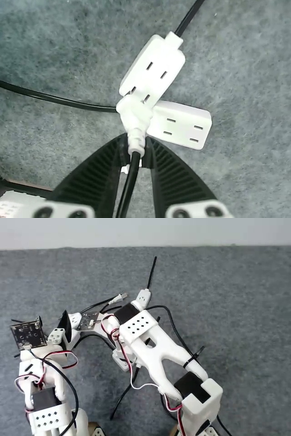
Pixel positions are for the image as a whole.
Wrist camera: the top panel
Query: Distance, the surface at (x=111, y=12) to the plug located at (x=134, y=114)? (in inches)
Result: 3.0 in
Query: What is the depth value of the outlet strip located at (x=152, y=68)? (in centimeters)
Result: 14.4 cm
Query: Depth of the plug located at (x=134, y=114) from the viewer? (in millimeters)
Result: 132 mm
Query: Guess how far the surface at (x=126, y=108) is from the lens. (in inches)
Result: 5.3 in
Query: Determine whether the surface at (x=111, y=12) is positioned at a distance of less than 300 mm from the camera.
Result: Yes
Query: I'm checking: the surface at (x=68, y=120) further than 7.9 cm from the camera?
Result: Yes
